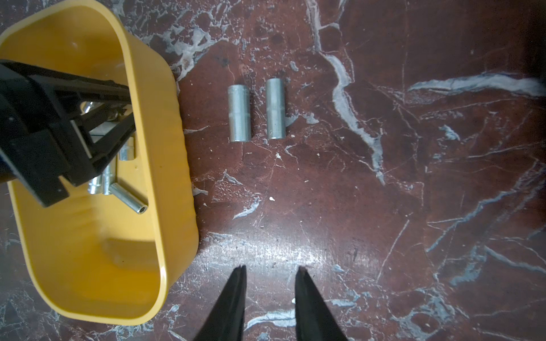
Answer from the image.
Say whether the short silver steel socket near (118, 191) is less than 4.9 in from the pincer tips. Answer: no
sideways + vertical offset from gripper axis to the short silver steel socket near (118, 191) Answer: 6.8 in to the left and 1.3 in down
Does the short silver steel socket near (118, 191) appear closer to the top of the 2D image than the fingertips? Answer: yes
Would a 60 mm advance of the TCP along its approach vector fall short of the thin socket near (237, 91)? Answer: yes
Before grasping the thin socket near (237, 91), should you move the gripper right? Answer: no
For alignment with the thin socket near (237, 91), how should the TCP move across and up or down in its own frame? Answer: 1.1 in to the left and 2.7 in up
